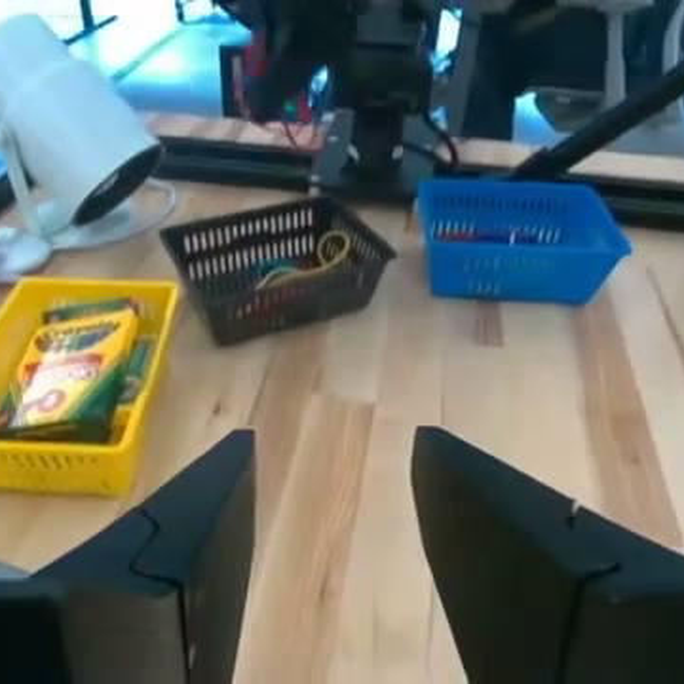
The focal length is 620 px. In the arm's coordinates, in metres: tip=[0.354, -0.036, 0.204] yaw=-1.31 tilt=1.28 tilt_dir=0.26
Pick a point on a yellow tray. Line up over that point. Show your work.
Yellow tray: at (42, 468)
Spot straight below the gripper: below the image
Offset right in the image ≈ -0.141 m
Offset up in the image ≈ 0.150 m
Image right, in the arm's axes = (cos(yaw), sin(yaw)) = (cos(-1.31), sin(-1.31)) = (0.258, -0.966)
Image up, in the arm's axes = (-sin(yaw), cos(yaw)) = (0.966, 0.258)
Move = offset right × image right + offset up × image up = -0.141 × (0.258, -0.966) + 0.150 × (0.966, 0.258) = (0.109, 0.175) m
Target = tip + move = (0.354, -0.036) + (0.109, 0.175) = (0.463, 0.139) m
Distance to move = √(0.109² + 0.175²) = 0.206 m
Lined up before moving (within 0.02 m)? 0.206 ≥ 0.02, so no
